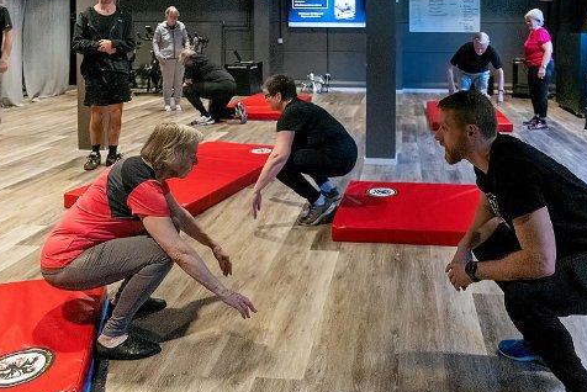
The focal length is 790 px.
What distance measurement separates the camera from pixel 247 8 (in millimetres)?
14046

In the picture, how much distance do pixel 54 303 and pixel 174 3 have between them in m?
12.1

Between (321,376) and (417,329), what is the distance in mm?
579

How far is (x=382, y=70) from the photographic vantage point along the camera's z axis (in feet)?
21.6

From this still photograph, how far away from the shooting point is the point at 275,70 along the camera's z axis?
14239 millimetres

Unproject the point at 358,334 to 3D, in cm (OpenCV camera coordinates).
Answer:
(25, 55, 310)

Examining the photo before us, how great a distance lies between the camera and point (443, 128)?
2292 mm

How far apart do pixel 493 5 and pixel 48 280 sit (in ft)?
40.0

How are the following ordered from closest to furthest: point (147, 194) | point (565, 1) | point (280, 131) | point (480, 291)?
1. point (147, 194)
2. point (480, 291)
3. point (280, 131)
4. point (565, 1)

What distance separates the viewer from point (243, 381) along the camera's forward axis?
270 centimetres

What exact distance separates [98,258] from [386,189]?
2691 mm

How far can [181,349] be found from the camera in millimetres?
2962

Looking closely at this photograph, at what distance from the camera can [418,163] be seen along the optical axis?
6792 millimetres

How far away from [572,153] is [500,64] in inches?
76.2

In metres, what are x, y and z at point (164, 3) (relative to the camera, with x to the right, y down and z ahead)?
(-2.32, -3.47, 14.41)

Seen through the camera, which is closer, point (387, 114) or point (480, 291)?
point (480, 291)

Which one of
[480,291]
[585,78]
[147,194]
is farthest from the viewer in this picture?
[585,78]

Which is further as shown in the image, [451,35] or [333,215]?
[451,35]

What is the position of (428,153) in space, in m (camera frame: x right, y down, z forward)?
(1.25, -0.39, 7.32)

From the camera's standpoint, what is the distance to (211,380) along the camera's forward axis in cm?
271

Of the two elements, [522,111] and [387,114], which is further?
[522,111]

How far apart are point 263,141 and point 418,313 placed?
191 inches

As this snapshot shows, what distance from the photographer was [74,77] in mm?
14140
